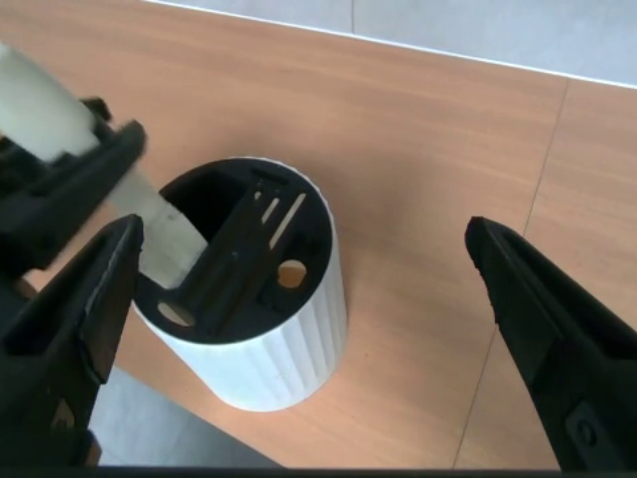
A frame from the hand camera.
From where this photo was taken, how far away is pixel (280, 157) (mm)? Leave out the unit.

613

From where this photo was taken, how far away is pixel (340, 44) (mm)? Leave out the unit.

699

From where this photo was taken, how far away is pixel (210, 60) (mm)? Leave out the unit.

741

